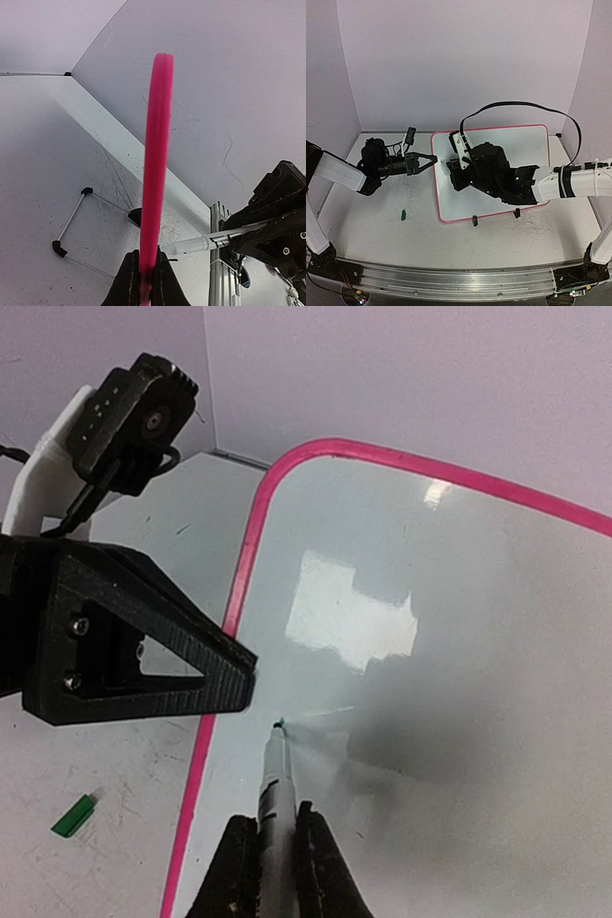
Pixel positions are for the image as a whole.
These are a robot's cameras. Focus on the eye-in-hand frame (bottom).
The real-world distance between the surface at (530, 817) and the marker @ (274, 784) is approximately 8 centimeters.
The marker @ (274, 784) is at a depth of 10 centimeters.
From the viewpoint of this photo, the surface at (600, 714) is 11 centimeters away.
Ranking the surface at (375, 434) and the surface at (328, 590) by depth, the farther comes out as the surface at (375, 434).
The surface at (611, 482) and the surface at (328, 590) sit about 47 centimeters from each other.
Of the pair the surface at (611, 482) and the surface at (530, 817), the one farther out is the surface at (611, 482).
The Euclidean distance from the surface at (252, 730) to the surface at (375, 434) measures 52 centimeters.
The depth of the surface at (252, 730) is 14 centimeters.
